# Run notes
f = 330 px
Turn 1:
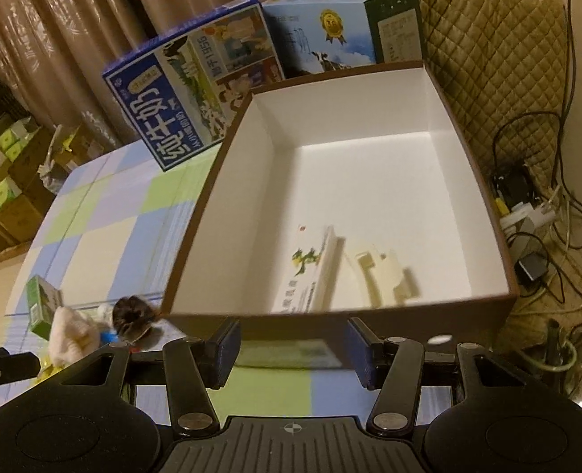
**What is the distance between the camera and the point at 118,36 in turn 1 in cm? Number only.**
121.9

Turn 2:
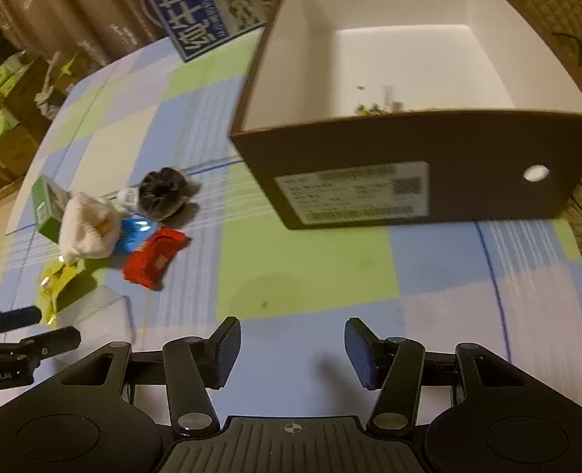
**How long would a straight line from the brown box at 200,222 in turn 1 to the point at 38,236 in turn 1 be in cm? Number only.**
60.9

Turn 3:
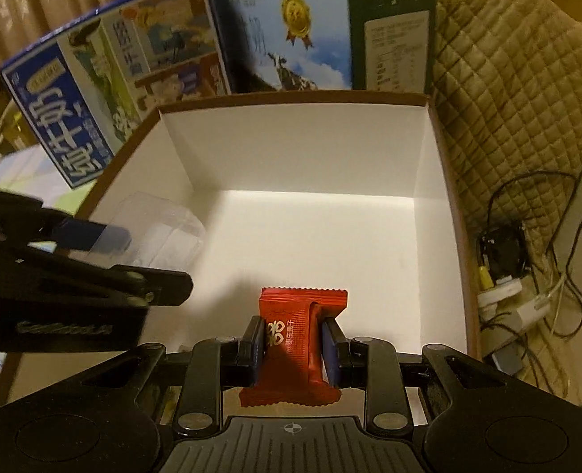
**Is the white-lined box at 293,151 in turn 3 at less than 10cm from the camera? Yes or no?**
No

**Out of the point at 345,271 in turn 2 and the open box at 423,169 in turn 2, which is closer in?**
open box at 423,169 in turn 2

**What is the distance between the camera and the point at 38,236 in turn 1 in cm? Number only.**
62.7

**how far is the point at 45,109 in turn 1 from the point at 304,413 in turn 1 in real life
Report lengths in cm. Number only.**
214.4

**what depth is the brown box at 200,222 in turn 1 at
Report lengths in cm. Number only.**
30.4

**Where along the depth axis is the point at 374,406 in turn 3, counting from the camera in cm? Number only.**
6.3

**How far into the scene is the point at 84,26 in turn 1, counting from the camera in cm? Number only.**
116.7

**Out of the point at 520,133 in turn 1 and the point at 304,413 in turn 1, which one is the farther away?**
point at 520,133 in turn 1

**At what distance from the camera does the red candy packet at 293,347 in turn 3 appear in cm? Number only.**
13.1

